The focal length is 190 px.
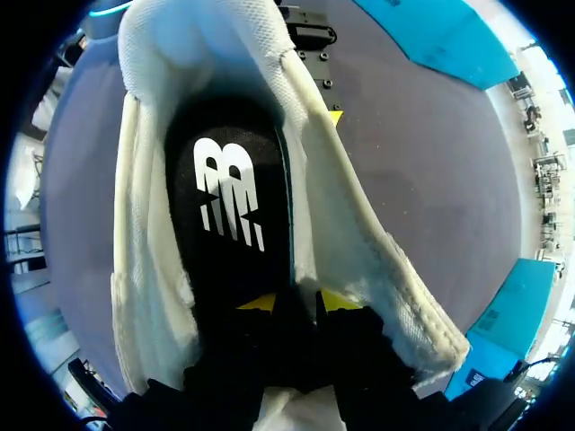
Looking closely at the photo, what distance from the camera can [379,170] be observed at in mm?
139

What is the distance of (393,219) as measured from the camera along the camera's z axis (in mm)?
141

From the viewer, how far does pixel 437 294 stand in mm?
154

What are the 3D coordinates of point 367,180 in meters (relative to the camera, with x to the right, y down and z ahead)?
(0.052, -0.031, 0.137)

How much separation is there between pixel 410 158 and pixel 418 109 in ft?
0.221

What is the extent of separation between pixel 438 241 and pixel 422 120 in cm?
12.7

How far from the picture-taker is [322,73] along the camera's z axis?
8.3cm

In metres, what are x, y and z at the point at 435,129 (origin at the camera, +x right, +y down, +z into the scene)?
(0.149, -0.100, 0.151)

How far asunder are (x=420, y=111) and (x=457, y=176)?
0.084 metres

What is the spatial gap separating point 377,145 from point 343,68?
0.280 feet

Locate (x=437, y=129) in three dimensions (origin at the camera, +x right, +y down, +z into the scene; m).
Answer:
(0.152, -0.101, 0.152)

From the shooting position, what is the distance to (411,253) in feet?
0.478

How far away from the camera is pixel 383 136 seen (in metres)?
0.139

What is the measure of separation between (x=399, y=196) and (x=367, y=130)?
2.39 inches

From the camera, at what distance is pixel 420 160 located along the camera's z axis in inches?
5.76

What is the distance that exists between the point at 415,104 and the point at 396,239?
147 millimetres

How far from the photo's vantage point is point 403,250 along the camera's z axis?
14.4cm

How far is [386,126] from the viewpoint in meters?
0.140
